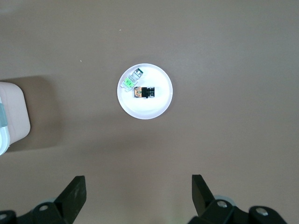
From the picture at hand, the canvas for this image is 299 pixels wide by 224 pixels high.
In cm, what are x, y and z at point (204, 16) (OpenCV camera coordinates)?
(17.5, -31.2, 57.8)

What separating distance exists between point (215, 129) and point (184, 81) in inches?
7.80

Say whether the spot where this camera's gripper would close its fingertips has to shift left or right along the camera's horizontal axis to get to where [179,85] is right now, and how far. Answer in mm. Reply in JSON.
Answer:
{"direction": "right", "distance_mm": 108}

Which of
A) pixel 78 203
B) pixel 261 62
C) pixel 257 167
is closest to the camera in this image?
pixel 78 203

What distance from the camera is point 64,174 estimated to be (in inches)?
26.28

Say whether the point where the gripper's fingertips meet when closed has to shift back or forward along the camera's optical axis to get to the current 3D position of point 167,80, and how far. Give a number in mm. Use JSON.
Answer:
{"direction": "forward", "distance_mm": 436}

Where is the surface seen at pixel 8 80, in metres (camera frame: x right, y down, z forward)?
(-0.493, -0.114, 0.622)

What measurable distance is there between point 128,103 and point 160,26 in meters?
0.27

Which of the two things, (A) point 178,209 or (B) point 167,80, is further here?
(A) point 178,209

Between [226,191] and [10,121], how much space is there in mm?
752

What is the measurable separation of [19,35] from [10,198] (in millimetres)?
602

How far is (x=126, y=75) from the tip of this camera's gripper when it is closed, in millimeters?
476

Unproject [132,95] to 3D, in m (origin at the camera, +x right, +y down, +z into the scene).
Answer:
(-0.062, -0.061, 0.616)

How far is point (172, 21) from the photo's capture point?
58.3 centimetres

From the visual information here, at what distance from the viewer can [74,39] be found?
59.8 cm

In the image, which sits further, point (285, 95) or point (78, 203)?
point (285, 95)

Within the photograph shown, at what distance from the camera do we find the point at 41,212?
0.326 ft

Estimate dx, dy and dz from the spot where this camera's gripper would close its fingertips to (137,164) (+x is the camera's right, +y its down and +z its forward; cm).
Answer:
(-3.6, 12.8, 49.1)

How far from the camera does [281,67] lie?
1.948 feet

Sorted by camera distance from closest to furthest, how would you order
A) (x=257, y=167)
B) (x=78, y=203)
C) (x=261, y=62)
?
(x=78, y=203) < (x=261, y=62) < (x=257, y=167)

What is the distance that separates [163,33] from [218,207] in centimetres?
57.9

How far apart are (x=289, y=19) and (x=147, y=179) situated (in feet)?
2.33

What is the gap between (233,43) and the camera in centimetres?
58.7

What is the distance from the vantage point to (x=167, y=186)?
2.178 feet

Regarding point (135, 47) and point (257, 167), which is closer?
point (135, 47)

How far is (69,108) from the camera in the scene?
0.63 meters

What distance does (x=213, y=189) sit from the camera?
2.169ft
